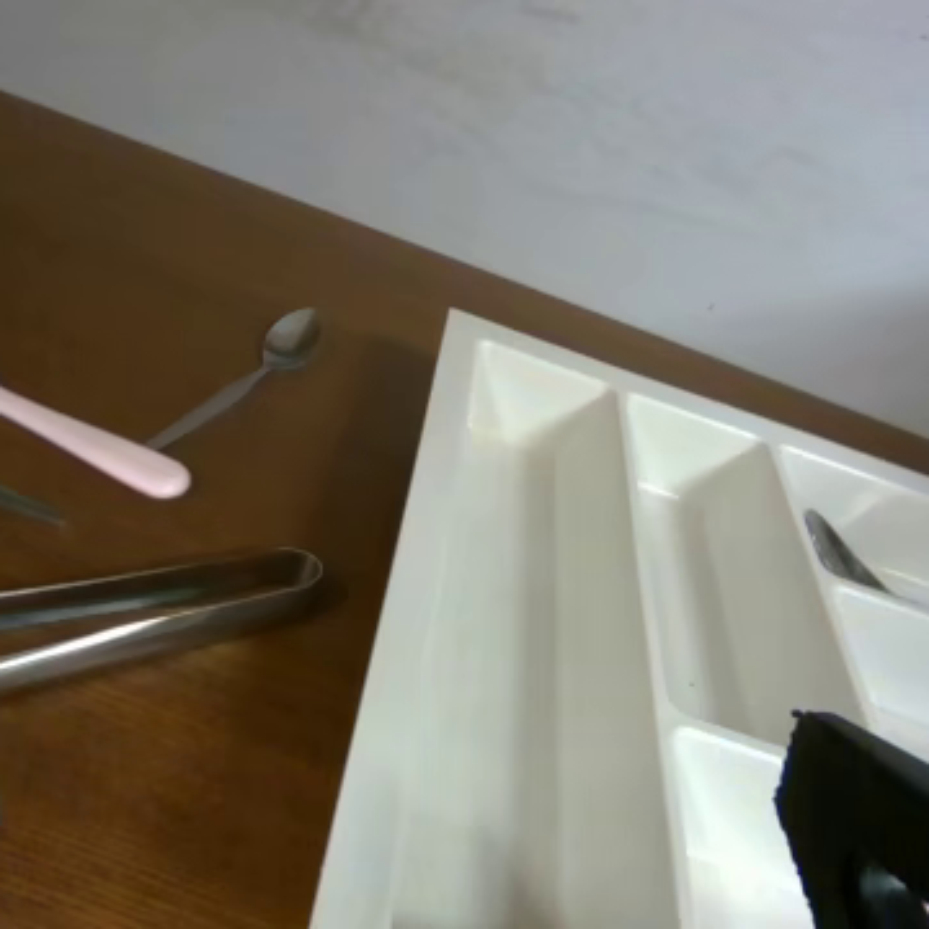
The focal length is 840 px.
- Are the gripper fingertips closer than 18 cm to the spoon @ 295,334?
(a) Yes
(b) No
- b
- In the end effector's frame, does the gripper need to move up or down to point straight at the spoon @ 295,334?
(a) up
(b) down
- b
